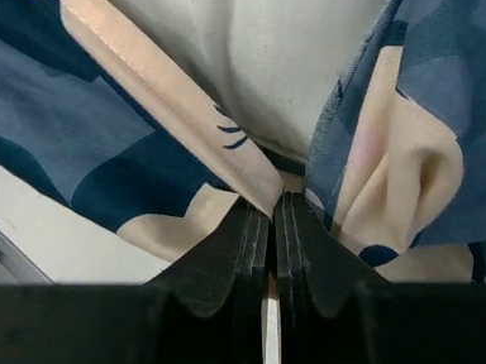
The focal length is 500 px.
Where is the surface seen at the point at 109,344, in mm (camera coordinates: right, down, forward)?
(-8, 10, 30)

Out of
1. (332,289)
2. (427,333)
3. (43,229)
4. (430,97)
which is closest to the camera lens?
(427,333)

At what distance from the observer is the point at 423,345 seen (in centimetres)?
3.2

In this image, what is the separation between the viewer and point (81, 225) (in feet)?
1.015

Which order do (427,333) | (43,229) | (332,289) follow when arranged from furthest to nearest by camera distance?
(43,229)
(332,289)
(427,333)

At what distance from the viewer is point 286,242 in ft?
0.330

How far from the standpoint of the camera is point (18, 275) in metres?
0.343

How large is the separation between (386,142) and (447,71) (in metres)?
0.020

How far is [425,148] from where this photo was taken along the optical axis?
0.104 metres

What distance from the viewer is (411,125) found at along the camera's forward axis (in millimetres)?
104

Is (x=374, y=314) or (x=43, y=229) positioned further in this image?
(x=43, y=229)

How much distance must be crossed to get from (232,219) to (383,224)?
1.42 inches

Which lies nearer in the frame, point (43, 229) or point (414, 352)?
point (414, 352)

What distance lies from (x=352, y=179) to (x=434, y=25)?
0.039 meters

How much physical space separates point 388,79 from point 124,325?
90 mm

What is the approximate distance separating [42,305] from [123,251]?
266 millimetres

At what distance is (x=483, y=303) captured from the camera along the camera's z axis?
3.0cm

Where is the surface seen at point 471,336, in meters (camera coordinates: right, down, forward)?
(0.014, 0.009, 0.029)

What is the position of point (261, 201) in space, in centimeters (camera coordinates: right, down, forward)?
(0.5, 0.5, 12.5)

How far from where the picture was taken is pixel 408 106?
10.4 centimetres

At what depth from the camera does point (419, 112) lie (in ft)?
0.339

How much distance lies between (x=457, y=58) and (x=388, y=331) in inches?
3.35
